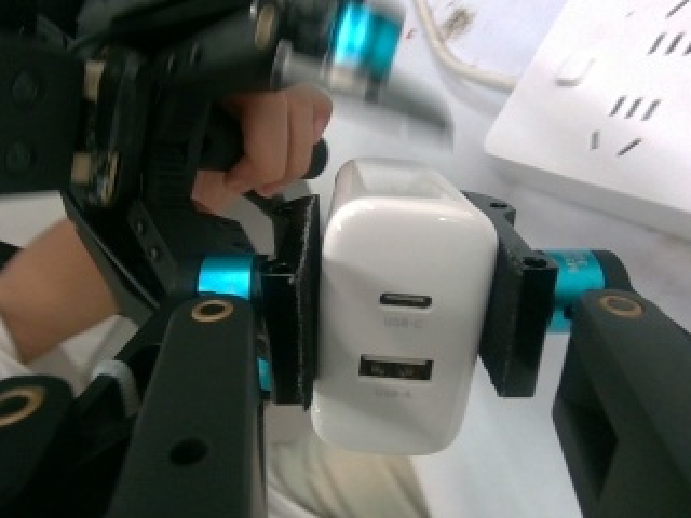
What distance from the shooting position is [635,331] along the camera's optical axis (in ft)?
0.225

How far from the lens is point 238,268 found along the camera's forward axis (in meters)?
0.089

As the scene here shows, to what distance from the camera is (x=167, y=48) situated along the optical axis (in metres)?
0.139

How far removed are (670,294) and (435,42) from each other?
24.1 cm

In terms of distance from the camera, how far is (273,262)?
3.50 inches

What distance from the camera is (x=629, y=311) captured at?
7.4 cm

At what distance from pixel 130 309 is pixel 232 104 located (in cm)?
8.3

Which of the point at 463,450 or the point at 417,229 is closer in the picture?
the point at 417,229

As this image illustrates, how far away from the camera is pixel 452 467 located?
20.0 cm

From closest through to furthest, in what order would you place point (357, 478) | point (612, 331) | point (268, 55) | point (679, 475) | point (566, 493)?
point (679, 475) < point (612, 331) < point (268, 55) < point (566, 493) < point (357, 478)

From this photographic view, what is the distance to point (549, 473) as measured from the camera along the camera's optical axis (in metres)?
0.168

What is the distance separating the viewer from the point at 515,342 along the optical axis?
8.6cm

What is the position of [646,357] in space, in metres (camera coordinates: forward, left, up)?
(0.063, -0.041, -0.013)

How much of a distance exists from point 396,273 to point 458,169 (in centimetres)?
19.5

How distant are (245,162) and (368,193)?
111mm

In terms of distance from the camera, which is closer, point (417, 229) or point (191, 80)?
point (417, 229)

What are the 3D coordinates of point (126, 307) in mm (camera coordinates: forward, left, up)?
(151, 70, -16)

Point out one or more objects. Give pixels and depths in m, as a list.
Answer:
- white USB charger (407, 249): 0.087 m
